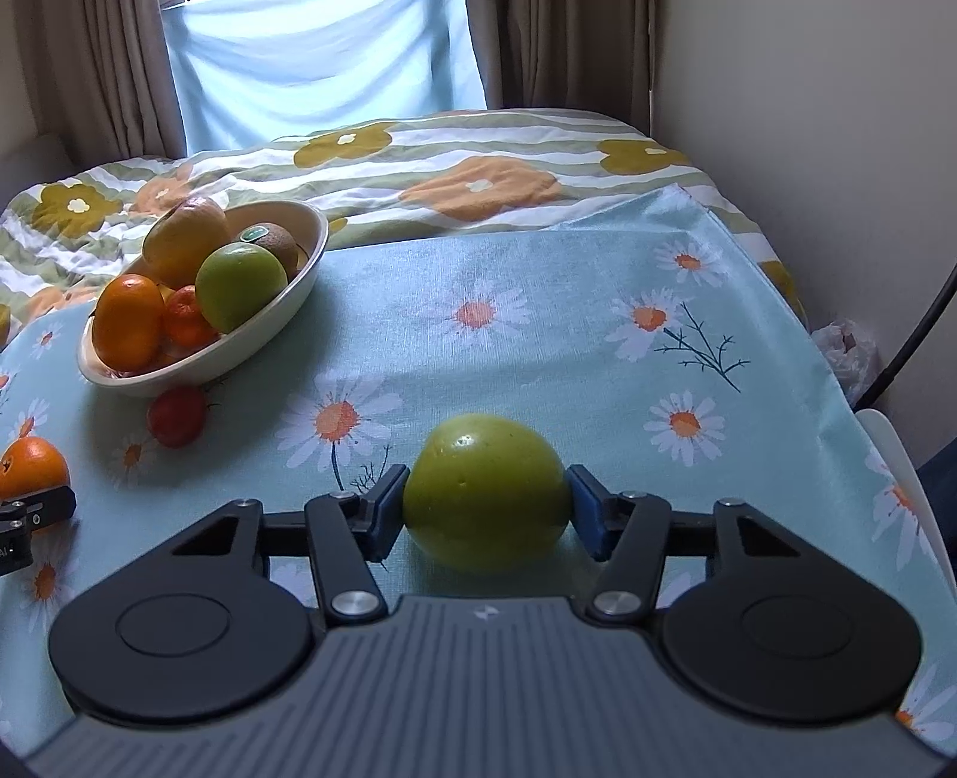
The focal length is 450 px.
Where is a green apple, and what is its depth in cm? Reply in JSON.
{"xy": [486, 491], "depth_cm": 11.3}
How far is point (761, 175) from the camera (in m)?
0.763
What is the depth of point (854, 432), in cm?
14.9
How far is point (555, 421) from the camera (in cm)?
19.8
